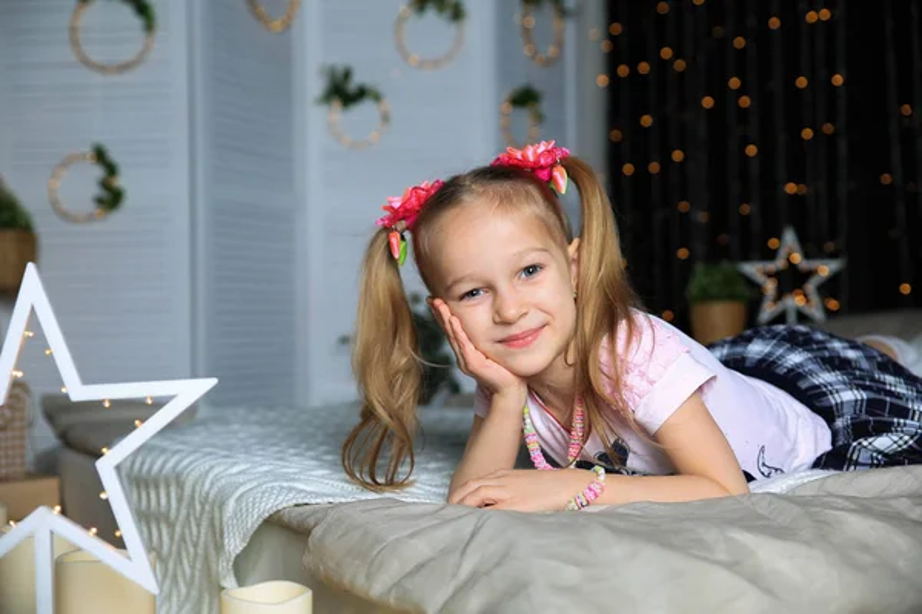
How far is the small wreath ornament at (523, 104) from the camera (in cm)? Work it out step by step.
Opposite edges: (523, 84), (522, 145)
Physical size ≈ 28.4 cm
Size in the image = √((523 − 522)² + (145 − 84)²) = 61 px
Focal length ≈ 1020 px
Depth = focal length × physical size ÷ size in the image = 1020 × 28.4 ÷ 61 = 474.9 cm
